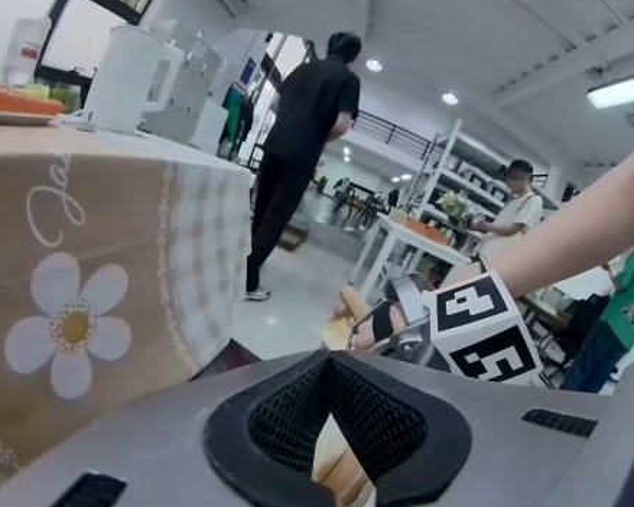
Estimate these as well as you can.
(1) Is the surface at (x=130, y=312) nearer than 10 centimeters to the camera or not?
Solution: No
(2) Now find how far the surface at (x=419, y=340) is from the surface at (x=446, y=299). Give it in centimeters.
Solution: 3.9 centimeters
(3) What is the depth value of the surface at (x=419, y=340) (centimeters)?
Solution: 15.3 centimeters
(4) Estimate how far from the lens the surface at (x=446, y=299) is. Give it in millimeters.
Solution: 158 millimeters
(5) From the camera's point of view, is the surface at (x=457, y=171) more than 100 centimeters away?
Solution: Yes
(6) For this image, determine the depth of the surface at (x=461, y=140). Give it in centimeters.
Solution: 179.0 centimeters
